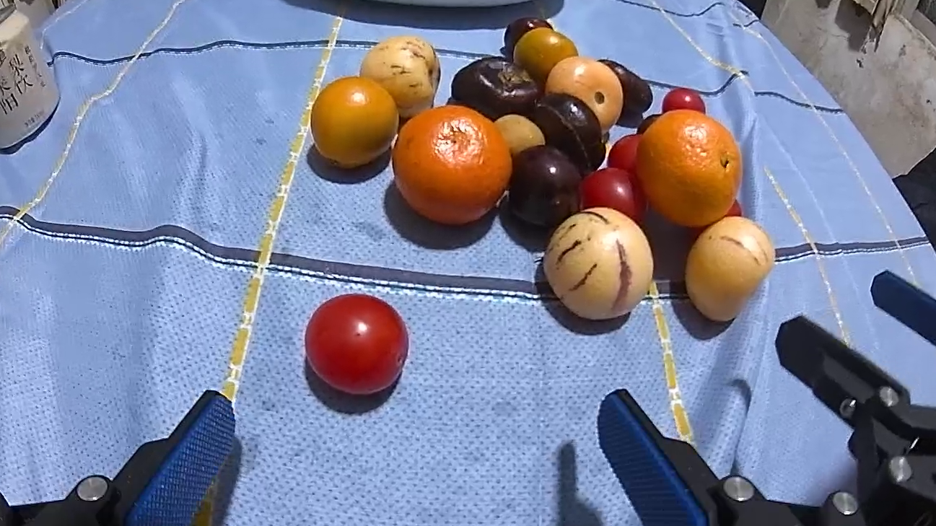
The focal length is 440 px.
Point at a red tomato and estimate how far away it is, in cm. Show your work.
Location: (355, 338)
Opposite edges: (305, 344), (408, 344)
Size in pixels = 408 - 305 = 103 px
Physical size ≈ 3.0 cm
Distance = focal length * physical size / size in pixels = 440 * 3.0 / 103 = 12.8 cm
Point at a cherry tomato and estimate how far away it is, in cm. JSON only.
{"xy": [603, 188], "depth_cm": 16.6}
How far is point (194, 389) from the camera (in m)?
0.134
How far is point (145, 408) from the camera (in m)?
0.127
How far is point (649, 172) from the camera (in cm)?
15.1
